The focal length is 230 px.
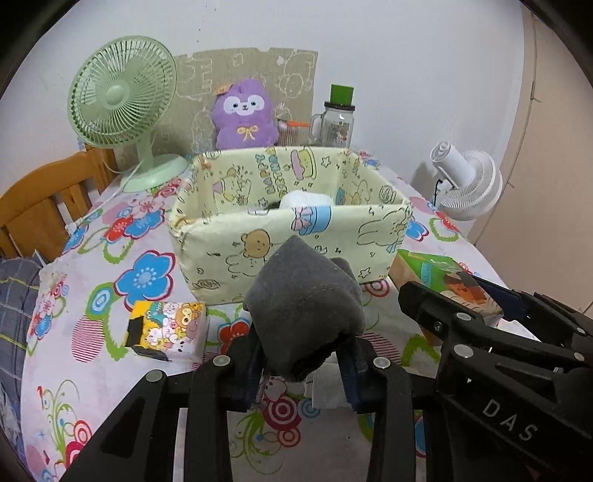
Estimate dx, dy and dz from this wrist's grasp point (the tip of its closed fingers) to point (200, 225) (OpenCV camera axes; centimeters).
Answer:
(-6.2, -5.6, 0.4)

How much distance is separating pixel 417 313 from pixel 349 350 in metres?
0.044

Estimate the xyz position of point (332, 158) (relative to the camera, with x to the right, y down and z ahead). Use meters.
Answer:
(0.044, -0.133, 0.277)

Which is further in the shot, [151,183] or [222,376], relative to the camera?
[151,183]

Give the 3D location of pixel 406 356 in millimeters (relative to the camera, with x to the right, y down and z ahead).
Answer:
(99, 89, 179)

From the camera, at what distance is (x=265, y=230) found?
148mm

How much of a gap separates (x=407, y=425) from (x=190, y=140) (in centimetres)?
65.5

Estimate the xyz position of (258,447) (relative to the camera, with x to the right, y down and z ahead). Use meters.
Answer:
(-0.029, 0.136, 0.121)

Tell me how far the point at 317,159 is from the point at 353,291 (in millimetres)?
229

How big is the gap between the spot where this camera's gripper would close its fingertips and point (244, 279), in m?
0.066

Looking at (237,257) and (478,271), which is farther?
(478,271)

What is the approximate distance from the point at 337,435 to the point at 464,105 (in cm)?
106.1

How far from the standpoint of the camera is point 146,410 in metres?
0.046

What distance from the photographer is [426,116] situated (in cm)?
59.0

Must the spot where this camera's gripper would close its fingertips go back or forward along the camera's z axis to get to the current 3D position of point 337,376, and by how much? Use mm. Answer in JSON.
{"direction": "forward", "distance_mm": 19}

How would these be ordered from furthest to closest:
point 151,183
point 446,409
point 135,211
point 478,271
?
point 151,183
point 135,211
point 478,271
point 446,409

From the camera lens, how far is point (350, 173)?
0.874 feet

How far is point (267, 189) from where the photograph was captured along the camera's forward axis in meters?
0.283

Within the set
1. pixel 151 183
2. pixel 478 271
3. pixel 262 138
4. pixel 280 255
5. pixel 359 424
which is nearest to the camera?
pixel 280 255

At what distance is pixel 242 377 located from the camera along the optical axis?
70mm

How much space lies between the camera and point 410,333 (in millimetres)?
196

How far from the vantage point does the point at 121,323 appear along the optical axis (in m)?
0.175

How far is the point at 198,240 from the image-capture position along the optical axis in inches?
5.43

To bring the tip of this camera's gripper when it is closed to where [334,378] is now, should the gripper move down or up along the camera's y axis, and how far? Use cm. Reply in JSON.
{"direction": "down", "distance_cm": 5.2}

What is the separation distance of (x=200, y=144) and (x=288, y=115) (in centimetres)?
24.6

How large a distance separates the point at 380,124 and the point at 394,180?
0.287m

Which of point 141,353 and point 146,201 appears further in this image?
point 146,201
